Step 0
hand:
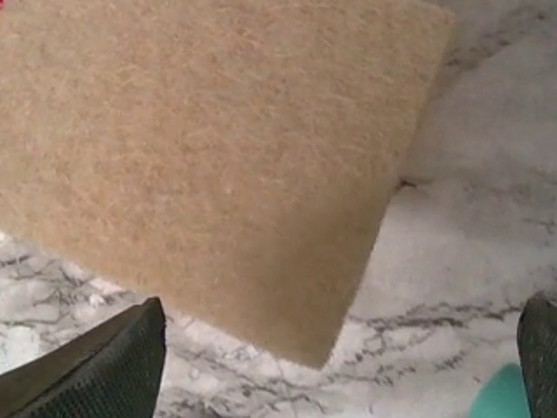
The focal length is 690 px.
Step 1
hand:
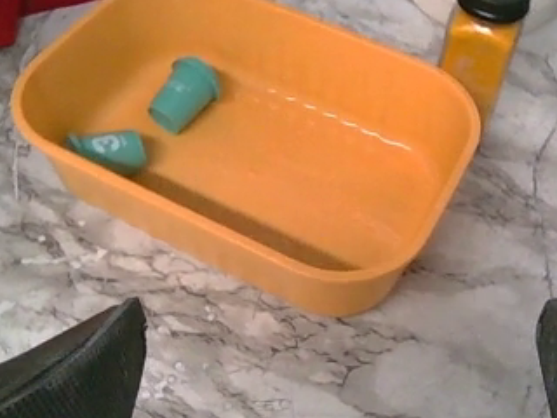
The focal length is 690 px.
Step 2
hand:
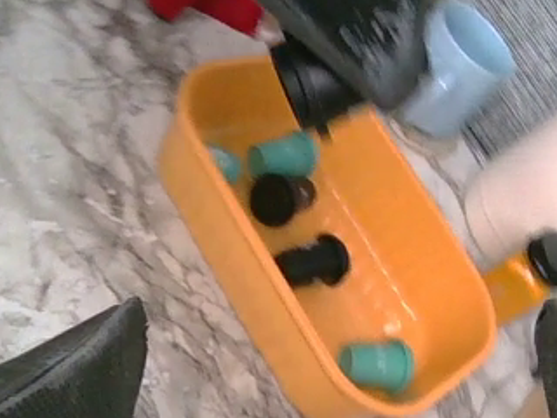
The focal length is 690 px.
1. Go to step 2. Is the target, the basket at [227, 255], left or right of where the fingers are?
Left.
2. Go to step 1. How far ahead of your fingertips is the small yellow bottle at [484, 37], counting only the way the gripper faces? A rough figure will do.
0.26 m.
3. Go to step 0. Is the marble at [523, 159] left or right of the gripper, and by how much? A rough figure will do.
Right by 0.06 m.
